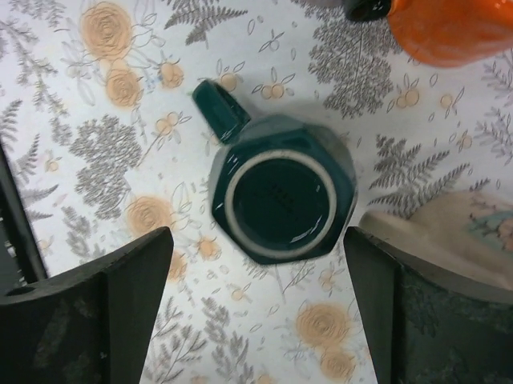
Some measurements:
Q: Quick one: depth of the dark teal mug at column 282, row 180? Tell me briefly.
A: Estimated at 13.2 cm.
Q: Quick one: depth of the handle at column 227, row 118? Tell me briefly.
A: Estimated at 16.2 cm.
Q: Quick one: depth of the orange mug at column 442, row 32? Tell me briefly.
A: Estimated at 17.1 cm.
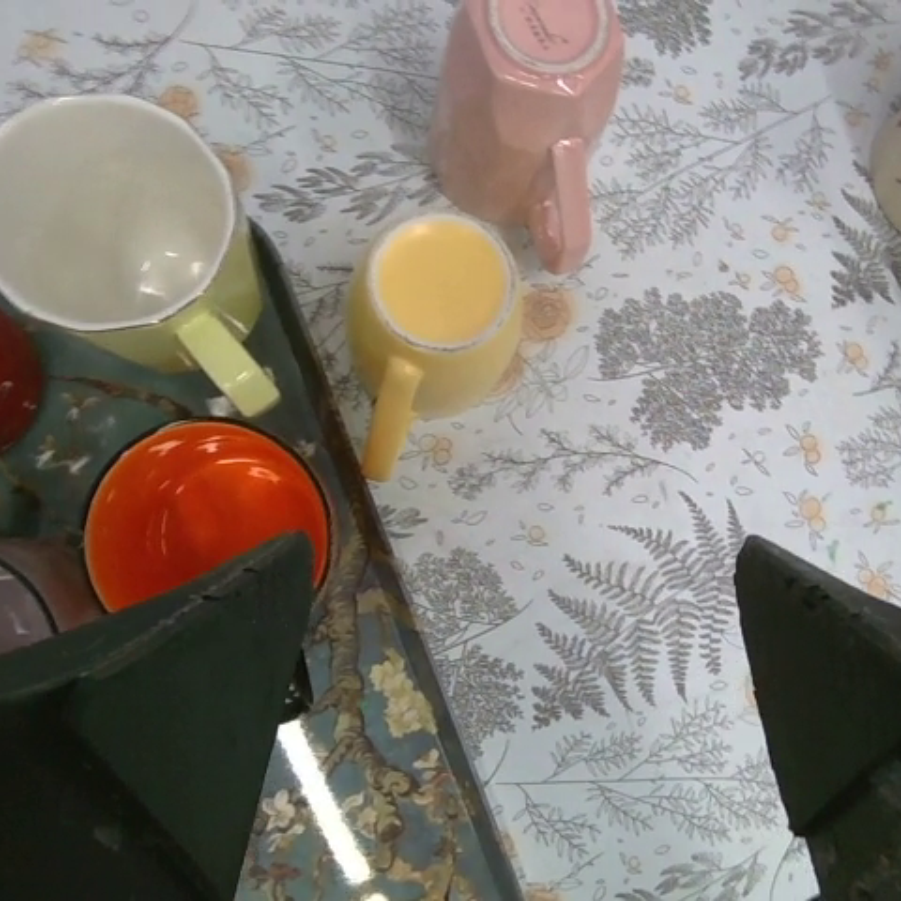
Q: Quick one: depth of the orange mug at column 201, row 488? Tell me briefly.
A: Estimated at 32.5 cm.
Q: Quick one: depth of the cream mug at column 436, row 295? Tell me briefly.
A: Estimated at 27.4 cm.
Q: Quick one: depth of the pink mug at column 532, row 66? Tell me briefly.
A: Estimated at 27.7 cm.
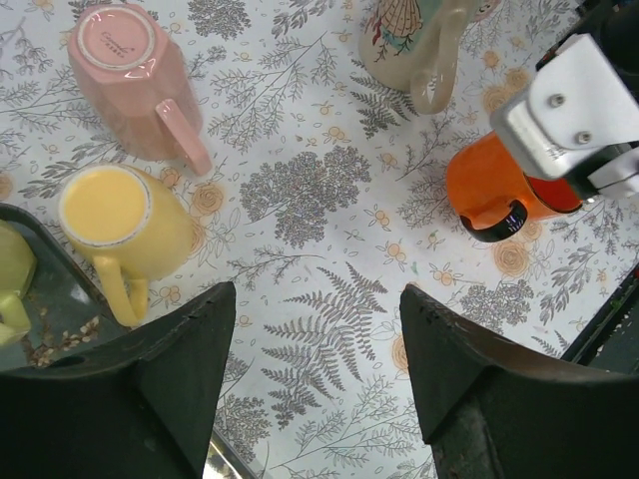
Q: Quick one: depth of the black handle at column 513, row 222? Tell me briefly.
A: Estimated at 28.7 cm.
Q: Quick one: depth of the cream mug at column 409, row 40? Tell me briefly.
A: Estimated at 34.6 cm.
Q: Quick one: depth of the orange mug at column 493, row 199? Tell me briefly.
A: Estimated at 31.6 cm.
